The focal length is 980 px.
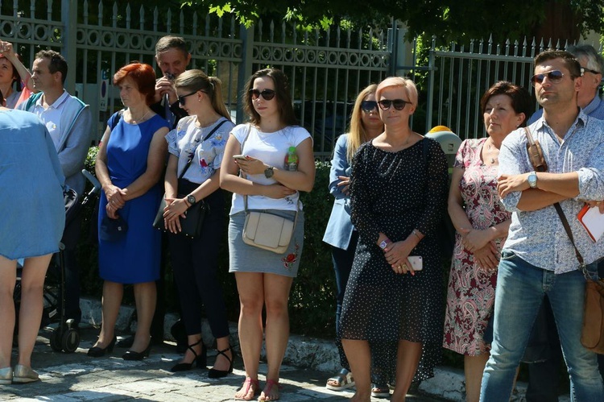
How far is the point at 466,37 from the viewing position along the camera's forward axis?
32.4 ft

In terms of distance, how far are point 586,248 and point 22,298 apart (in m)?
3.52

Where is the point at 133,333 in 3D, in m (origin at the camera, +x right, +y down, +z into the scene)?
(-1.35, 1.06, 7.82)

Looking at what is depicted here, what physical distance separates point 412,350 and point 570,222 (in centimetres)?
134

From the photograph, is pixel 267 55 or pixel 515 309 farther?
pixel 267 55

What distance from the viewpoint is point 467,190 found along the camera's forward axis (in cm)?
535

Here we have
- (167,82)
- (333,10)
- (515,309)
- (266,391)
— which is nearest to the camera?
(515,309)

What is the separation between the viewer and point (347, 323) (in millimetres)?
5508

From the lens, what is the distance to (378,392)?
6.04 metres

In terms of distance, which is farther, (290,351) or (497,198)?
(290,351)

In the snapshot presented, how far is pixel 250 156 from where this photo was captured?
5922 millimetres

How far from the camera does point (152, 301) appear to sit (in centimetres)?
699

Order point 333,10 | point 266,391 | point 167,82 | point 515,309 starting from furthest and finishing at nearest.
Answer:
point 333,10 > point 167,82 > point 266,391 > point 515,309

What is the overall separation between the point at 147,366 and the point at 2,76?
8.99 ft

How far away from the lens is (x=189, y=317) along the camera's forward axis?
260 inches

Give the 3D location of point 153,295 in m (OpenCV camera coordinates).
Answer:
(-1.06, 0.67, 7.00)

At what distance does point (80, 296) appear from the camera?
8.23 meters

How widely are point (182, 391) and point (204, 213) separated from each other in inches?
45.7

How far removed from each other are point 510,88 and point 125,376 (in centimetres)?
306

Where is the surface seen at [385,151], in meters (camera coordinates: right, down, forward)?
(0.47, -0.28, 5.52)

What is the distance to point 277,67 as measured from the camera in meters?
10.8

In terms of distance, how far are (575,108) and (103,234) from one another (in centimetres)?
356

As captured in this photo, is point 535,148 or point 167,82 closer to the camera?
point 535,148
